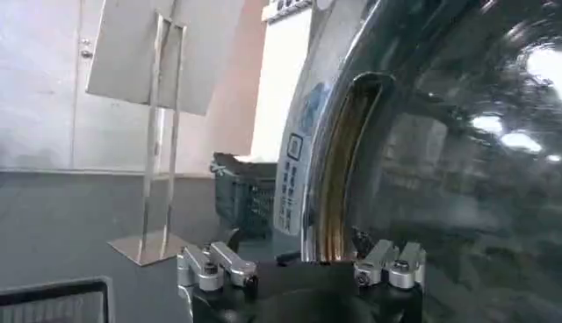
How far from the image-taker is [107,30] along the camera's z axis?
1108 mm

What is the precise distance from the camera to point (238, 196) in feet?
4.748

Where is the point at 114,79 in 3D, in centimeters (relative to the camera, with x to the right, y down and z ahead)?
(-69.4, -35.9, 117.9)

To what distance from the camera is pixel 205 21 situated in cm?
137.6

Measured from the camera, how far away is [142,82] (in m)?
1.256

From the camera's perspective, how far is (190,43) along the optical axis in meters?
1.371

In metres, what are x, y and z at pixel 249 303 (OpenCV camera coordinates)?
(-0.016, 0.062, 0.132)

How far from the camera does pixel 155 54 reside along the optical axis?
123.4cm

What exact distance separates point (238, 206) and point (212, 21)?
0.909m

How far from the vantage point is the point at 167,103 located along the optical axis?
1359mm

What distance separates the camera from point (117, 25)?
1.122m

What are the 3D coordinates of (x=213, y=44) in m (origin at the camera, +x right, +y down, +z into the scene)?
(-0.354, -0.615, 1.450)

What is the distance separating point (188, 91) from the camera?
1.456 metres
